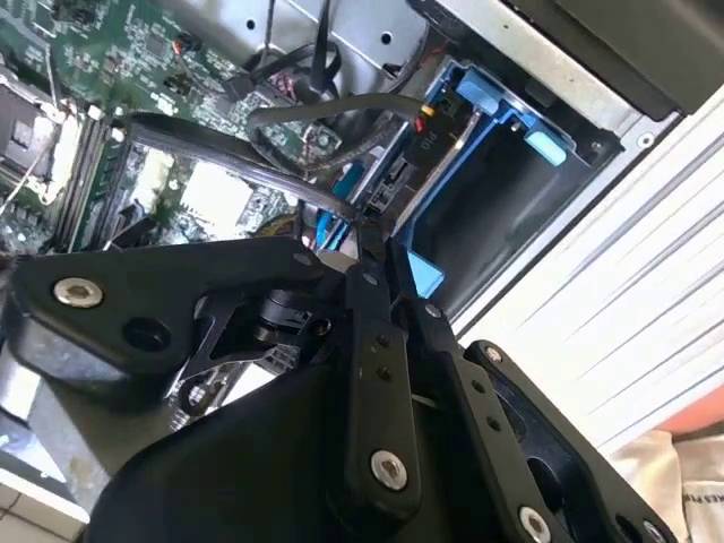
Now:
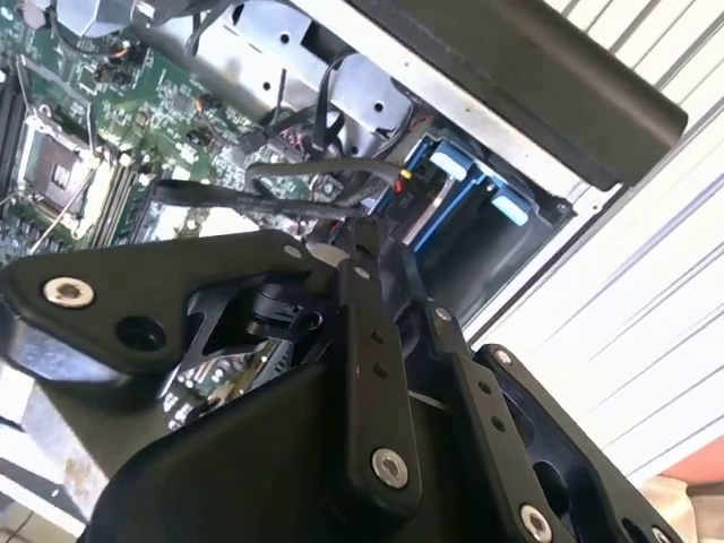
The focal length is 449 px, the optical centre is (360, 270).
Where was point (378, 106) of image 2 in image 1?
[385, 38]
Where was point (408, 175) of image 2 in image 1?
[430, 112]
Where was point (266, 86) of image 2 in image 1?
[250, 25]
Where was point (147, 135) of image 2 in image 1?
[118, 84]
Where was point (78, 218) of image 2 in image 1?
[46, 181]
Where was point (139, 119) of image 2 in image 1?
[108, 65]
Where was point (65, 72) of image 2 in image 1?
[15, 9]
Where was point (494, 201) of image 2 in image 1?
[528, 138]
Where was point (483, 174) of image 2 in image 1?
[510, 111]
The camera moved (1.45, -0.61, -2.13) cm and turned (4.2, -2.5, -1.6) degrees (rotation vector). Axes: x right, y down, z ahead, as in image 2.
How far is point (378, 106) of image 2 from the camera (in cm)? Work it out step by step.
Match in image 1: (385, 38)
Lens distortion: small
With the camera's turn undone = (385, 38) rotated by (-4.2, 2.5, 1.6) degrees = (409, 79)
Shift in x = 409 - 378 = 31 px
Pixels from centre = 409 - 360 = 49 px
Depth = (focal length · move right - pixels from centre · move ahead) / shift = (449 · 1.45 - 49 · (-2.13)) / 31 = (651.05 - (-104.37)) / 31 = 755.42 / 31 = 24.4 cm
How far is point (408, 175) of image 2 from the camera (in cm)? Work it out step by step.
Match in image 1: (430, 112)
Lens distortion: small
With the camera's turn undone = (430, 112) rotated by (-4.2, 2.5, 1.6) degrees = (452, 149)
Shift in x = 452 - 408 = 44 px
Pixels from centre = 452 - 360 = 92 px
Depth = (focal length · move right - pixels from centre · move ahead) / shift = (449 · 1.45 - 92 · (-2.13)) / 44 = (651.05 - (-195.96)) / 44 = 847.01 / 44 = 19.3 cm
